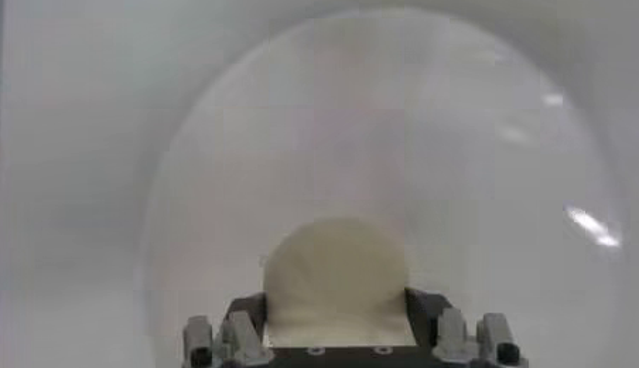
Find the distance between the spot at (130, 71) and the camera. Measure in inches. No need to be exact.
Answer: 11 inches
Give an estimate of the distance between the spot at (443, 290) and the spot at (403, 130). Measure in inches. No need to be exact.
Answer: 4 inches
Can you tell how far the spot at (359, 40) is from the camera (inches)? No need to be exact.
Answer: 11 inches
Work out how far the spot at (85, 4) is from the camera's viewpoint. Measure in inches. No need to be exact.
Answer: 11 inches
